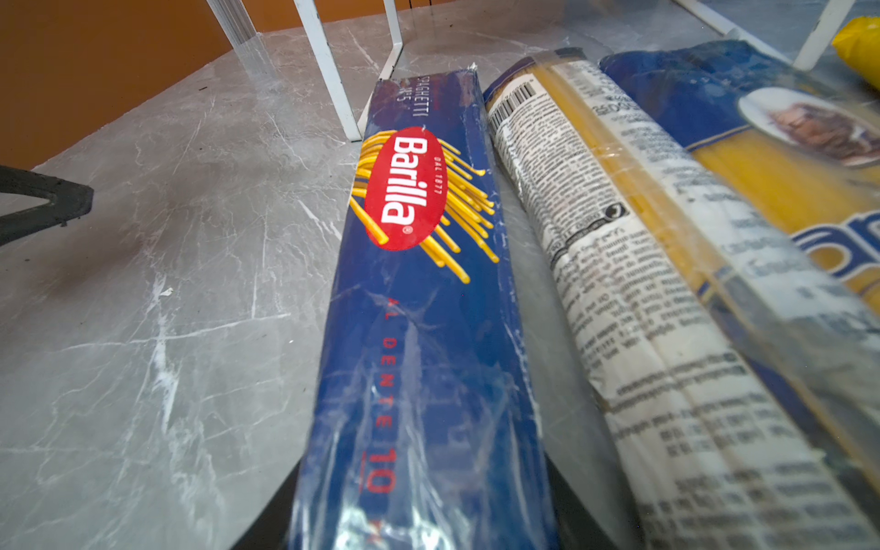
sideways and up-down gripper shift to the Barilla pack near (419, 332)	left: 0.2 cm; up: 3.8 cm
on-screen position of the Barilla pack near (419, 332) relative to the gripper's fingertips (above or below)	above
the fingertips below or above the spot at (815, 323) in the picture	below
